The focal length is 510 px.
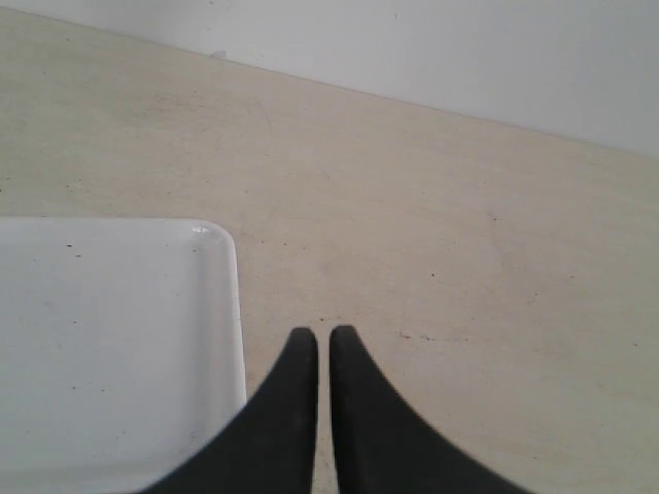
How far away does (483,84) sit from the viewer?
64.2 centimetres

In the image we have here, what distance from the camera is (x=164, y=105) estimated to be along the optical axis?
0.541 m

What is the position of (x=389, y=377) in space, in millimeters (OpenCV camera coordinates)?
(39, 95, 319)

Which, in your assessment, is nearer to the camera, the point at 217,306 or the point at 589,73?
the point at 217,306

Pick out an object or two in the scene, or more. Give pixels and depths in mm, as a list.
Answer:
- tray (103, 340): 302 mm

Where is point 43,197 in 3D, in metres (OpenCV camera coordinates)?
(-0.217, -0.022, 0.392)

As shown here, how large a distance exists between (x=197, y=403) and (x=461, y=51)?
516 mm

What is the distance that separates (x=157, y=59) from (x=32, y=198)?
308mm

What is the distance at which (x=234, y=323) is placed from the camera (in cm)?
31.7

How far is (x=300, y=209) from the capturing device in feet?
1.442

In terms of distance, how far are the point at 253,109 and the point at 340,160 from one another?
0.417 ft

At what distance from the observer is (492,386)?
1.075ft

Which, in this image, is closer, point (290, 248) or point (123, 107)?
point (290, 248)

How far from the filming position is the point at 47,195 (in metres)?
0.394

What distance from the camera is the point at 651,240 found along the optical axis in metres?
0.504

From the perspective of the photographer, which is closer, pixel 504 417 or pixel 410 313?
pixel 504 417

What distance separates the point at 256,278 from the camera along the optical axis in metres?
0.365

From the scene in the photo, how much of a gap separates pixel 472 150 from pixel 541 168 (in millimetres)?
80
